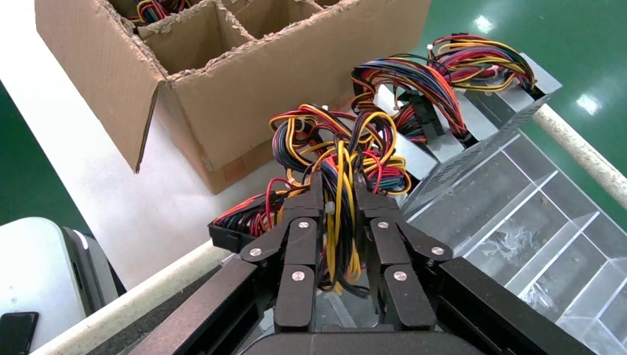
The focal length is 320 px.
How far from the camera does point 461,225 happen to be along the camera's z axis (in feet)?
1.699

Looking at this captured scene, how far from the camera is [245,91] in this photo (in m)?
0.332

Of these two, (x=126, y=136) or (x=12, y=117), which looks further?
(x=12, y=117)

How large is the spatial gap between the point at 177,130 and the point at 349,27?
9.21 inches

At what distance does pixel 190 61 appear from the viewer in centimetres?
37.1

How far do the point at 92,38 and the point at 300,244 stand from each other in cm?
34.3

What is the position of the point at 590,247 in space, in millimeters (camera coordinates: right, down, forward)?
(473, 114, 550)

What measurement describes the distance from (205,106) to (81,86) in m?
0.167

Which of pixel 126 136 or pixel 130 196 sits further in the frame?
pixel 130 196

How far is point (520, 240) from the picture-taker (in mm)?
533

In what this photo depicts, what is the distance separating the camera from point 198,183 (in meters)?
0.487

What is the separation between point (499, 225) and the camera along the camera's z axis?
1.748 feet

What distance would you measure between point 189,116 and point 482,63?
0.329 m

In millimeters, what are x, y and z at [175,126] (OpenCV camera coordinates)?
(-161, -63, 369)

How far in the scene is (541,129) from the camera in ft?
1.840

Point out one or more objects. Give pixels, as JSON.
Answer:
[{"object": "wires", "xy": [339, 221]}]

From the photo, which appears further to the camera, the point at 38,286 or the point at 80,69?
the point at 38,286

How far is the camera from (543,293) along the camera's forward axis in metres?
0.506
